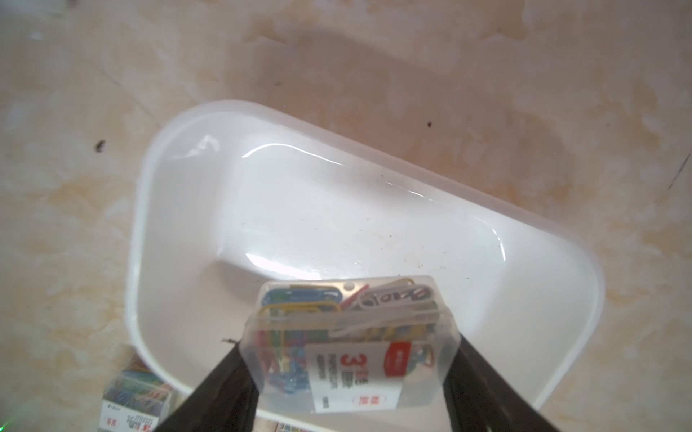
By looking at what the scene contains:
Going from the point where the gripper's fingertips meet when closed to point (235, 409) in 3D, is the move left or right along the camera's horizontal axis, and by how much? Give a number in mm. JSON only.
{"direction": "left", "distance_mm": 36}

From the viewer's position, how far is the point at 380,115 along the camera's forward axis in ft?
0.54

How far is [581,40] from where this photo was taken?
0.507ft

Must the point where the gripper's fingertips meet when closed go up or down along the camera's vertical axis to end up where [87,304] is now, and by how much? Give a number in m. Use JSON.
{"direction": "down", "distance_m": 0.021}

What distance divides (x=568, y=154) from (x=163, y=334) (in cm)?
28.7

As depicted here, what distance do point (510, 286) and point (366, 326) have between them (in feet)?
0.52

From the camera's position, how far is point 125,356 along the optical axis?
0.717 feet

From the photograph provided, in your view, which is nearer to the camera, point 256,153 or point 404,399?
point 404,399

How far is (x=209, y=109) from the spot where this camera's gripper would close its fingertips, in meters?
0.11

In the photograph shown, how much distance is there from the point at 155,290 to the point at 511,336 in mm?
232

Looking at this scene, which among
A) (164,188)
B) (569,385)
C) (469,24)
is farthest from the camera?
(569,385)

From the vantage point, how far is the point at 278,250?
7.28 inches

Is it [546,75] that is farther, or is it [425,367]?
[546,75]

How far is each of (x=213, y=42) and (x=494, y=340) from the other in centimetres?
27.8

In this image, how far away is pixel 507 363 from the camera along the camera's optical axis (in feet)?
0.56

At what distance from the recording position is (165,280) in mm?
140

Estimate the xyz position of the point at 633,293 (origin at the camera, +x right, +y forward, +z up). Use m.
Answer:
(0.235, 0.199, -0.062)

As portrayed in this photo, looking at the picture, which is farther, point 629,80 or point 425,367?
point 629,80

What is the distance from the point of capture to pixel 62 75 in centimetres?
16.0

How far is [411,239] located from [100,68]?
0.24 metres

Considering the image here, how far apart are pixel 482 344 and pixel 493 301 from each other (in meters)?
0.03

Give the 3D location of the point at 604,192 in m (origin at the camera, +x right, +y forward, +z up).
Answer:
(0.190, 0.178, 0.015)

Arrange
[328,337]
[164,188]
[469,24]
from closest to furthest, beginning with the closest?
[328,337]
[164,188]
[469,24]

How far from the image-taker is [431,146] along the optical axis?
0.558 ft

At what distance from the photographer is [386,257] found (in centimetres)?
18.7

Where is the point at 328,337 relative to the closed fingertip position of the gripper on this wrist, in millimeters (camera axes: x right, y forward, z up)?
(-6, -23, 16)

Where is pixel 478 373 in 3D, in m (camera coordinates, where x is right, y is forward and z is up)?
(0.039, 0.071, -0.044)
